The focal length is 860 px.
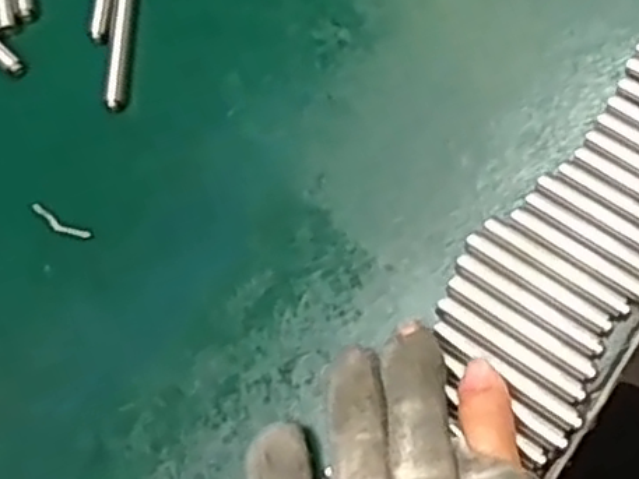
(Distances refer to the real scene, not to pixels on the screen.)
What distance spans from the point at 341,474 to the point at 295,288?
71mm

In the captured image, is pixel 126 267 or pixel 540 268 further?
pixel 126 267

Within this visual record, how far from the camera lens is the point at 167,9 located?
14.65 inches

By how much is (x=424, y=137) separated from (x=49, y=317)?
0.481 ft

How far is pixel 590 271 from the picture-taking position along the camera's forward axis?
287mm

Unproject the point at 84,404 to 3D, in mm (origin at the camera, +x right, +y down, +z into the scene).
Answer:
(-75, 54, 340)

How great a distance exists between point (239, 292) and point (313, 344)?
0.112 ft

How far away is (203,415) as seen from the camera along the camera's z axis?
32.5 cm

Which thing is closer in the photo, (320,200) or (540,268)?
(540,268)

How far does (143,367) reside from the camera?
0.34 m

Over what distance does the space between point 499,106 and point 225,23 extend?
0.12m

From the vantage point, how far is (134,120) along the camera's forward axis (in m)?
0.36

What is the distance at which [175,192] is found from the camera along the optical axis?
0.35 m

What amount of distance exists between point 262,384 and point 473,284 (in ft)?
0.26

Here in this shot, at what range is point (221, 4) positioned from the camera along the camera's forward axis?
1.200ft

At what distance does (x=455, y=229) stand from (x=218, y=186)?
0.301 feet

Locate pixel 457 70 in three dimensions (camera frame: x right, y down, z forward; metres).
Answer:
(0.053, -0.065, 0.329)

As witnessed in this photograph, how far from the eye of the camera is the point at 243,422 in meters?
0.32

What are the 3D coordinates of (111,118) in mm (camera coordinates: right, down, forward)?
(-76, -49, 365)

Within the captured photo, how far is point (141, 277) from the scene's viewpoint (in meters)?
0.34
